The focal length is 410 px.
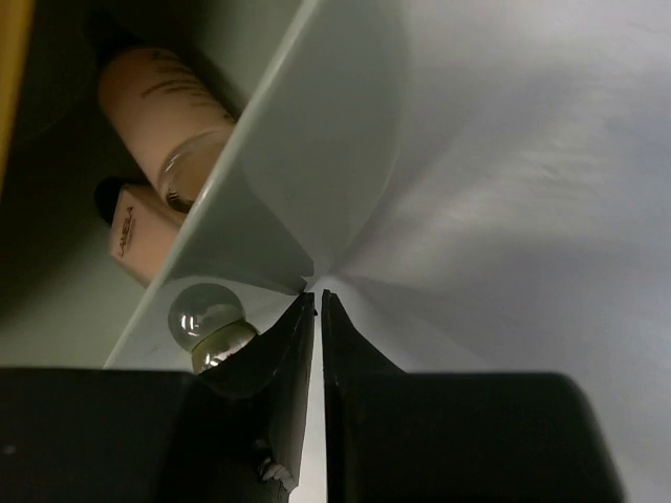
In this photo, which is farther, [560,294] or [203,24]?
[203,24]

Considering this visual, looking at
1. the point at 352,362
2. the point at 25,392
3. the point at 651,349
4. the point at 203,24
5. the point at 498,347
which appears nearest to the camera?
the point at 25,392

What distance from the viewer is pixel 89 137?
0.19m

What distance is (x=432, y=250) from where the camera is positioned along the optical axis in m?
0.14

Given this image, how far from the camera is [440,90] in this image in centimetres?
13.0

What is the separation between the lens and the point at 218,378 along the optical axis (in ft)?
0.24

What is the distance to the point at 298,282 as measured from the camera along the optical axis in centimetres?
15.6

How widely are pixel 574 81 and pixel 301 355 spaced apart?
0.11m

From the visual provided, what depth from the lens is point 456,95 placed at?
0.419 feet

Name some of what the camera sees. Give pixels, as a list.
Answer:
- drawer [304, 157]

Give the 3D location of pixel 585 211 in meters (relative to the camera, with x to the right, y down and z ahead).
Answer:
(0.069, -0.013, 0.113)

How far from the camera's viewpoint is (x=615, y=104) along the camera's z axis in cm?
10.4

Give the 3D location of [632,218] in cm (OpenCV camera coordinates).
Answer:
(7.8, -1.0, 10.7)

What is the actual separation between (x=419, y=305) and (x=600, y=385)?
11.5 cm

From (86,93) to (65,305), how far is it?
3.80 inches

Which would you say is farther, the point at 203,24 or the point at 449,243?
the point at 203,24

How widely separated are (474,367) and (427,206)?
57 millimetres

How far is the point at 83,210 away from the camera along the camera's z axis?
0.625 feet
